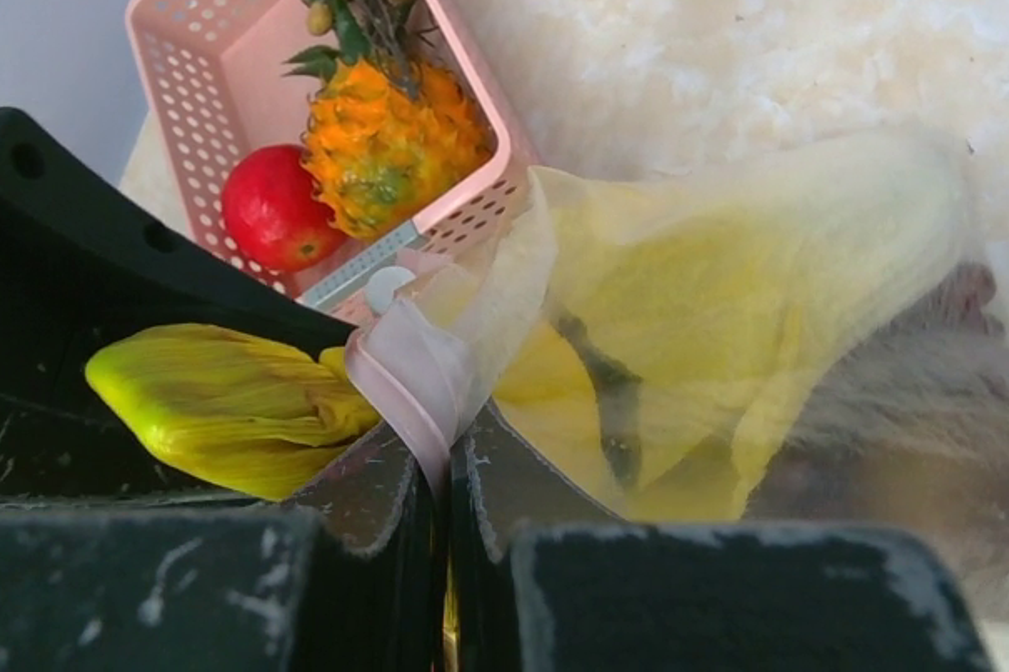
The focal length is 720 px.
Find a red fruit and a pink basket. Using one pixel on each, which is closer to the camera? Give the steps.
Red fruit: at (281, 229), depth ≈ 43.8 cm
Pink basket: at (217, 29), depth ≈ 56.0 cm
Comparison: 43.8 < 56.0
Closer to the camera: red fruit
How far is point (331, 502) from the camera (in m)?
0.08
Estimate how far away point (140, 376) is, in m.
0.13
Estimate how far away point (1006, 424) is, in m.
0.30
